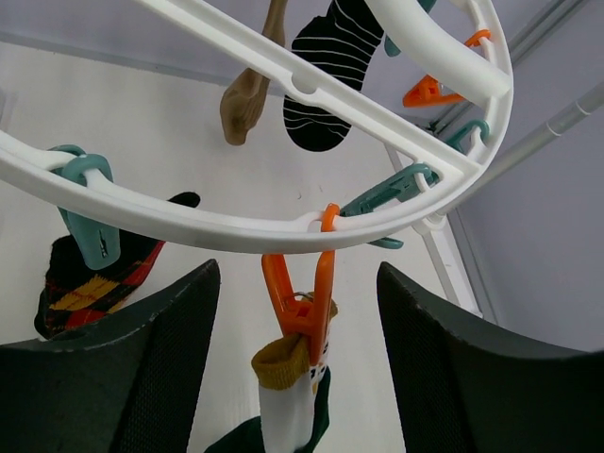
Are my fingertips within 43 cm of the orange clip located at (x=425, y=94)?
Yes.
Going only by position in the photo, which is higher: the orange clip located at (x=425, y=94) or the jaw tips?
The orange clip located at (x=425, y=94).
